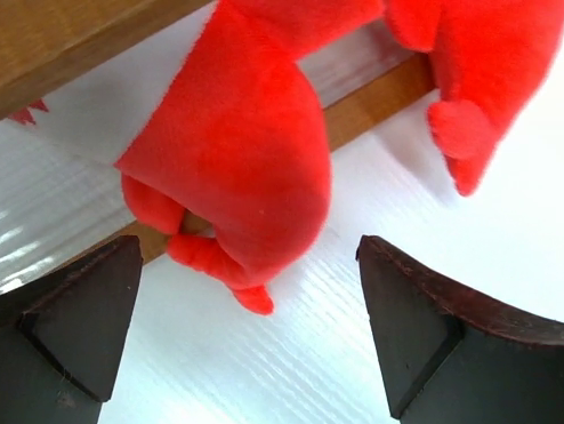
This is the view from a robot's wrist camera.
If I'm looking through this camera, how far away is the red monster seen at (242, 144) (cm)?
14.6
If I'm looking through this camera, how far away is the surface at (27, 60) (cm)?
7.1
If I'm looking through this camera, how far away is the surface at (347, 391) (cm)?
24.4
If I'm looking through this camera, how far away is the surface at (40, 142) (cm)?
20.8
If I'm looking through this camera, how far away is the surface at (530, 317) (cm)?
8.2
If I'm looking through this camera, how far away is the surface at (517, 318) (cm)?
8.1
